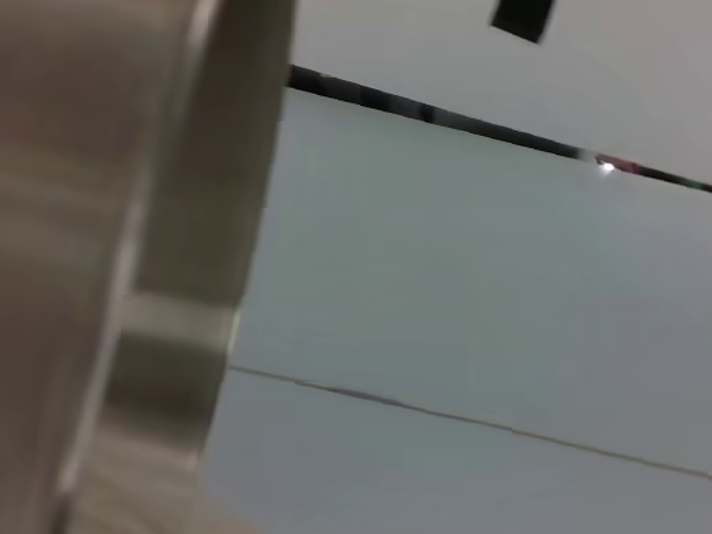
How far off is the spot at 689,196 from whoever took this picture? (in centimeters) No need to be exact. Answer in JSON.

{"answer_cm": 89}

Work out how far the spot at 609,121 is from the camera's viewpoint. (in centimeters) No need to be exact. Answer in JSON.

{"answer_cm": 86}

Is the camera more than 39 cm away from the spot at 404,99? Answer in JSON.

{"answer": true}

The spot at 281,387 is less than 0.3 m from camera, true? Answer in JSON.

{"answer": false}

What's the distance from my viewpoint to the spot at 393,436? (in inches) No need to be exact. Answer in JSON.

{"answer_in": 22}

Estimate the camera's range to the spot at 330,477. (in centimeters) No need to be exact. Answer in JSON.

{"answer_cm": 51}

